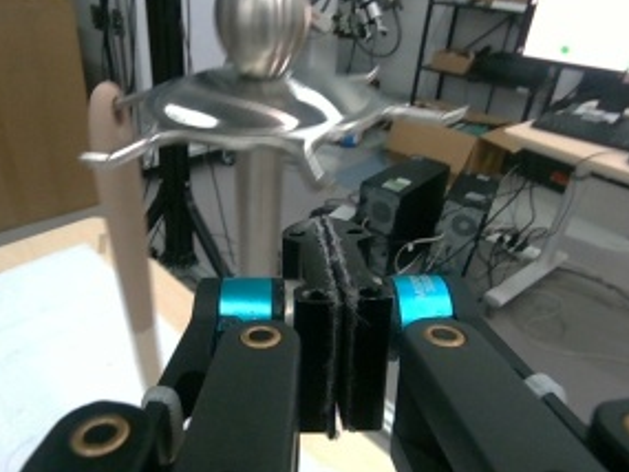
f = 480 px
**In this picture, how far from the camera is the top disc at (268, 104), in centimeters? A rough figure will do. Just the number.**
16

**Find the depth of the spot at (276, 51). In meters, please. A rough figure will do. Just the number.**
0.16

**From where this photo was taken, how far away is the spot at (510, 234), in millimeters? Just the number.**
2072

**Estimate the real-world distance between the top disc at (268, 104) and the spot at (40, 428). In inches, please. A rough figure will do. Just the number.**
19

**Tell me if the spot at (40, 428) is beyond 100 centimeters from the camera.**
No

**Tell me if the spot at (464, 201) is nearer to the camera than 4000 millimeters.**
Yes

